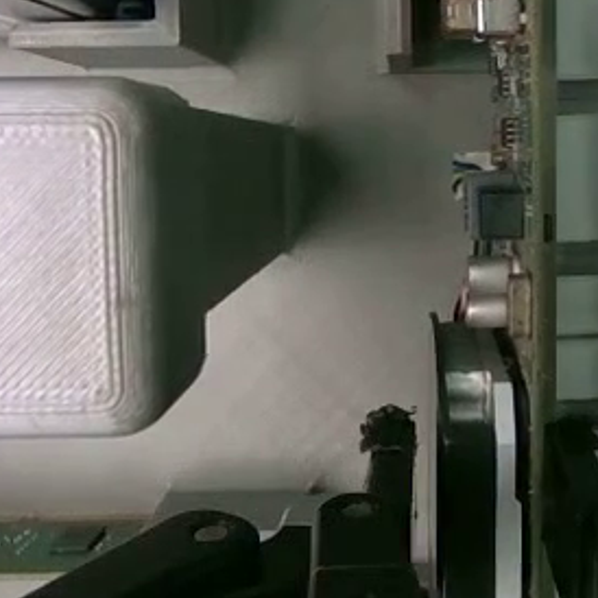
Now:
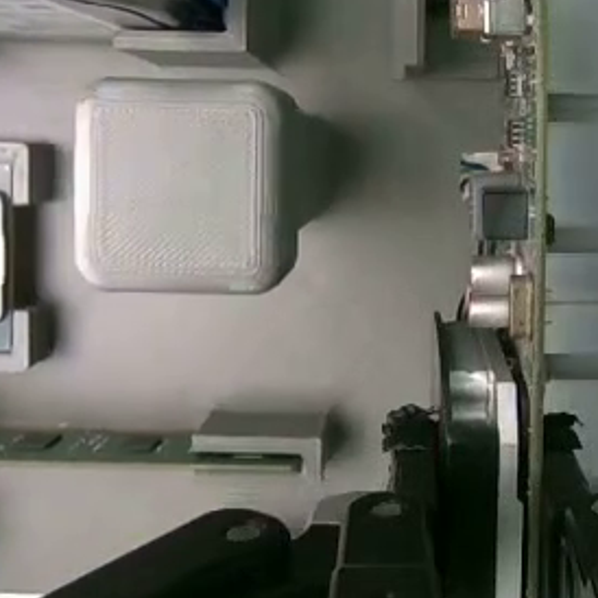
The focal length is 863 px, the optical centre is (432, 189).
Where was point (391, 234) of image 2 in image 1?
[383, 263]
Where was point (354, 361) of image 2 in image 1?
[344, 421]
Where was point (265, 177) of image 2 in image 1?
[121, 229]
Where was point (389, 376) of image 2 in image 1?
hidden
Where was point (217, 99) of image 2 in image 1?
[29, 95]
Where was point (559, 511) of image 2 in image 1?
on the gripper
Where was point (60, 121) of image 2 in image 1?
out of view
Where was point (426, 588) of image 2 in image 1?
on the gripper
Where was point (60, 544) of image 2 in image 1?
out of view
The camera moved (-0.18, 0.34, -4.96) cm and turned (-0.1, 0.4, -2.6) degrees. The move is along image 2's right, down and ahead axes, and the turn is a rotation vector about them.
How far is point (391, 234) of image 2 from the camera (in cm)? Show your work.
In image 1: (383, 263)
Lens distortion: small
Corrected for the turn = (383, 263) rotated by (0.1, -0.4, 2.6) degrees = (374, 259)
Disparity in y = 259 - 234 = 25 px
Pixels from centre = 259 - 189 = 70 px
Depth = (focal length * move down - pixels from centre * move ahead) / disparity = (863 * 0.34 - 70 * (-4.96)) / 25 = (293.42 - (-347.2)) / 25 = 640.62 / 25 = 25.6 cm
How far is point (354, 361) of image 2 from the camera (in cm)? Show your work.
In image 1: (344, 421)
Lens distortion: small
Corrected for the turn = (344, 421) rotated by (0.1, -0.4, 2.6) degrees = (328, 415)
Disparity in y = 415 - 361 = 54 px
Pixels from centre = 415 - 189 = 226 px
Depth = (focal length * move down - pixels from centre * move ahead) / disparity = (863 * 0.34 - 226 * (-4.96)) / 54 = (293.42 - (-1120.96)) / 54 = 1414.38 / 54 = 26.2 cm
